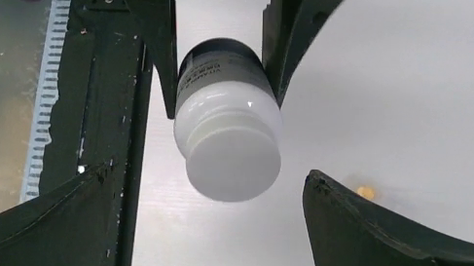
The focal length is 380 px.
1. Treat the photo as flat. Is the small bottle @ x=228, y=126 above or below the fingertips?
above
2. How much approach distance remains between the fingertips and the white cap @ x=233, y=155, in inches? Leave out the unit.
0.3
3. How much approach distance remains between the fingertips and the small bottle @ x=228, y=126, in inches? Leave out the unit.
0.5
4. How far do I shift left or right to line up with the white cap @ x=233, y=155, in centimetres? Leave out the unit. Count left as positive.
-1.0
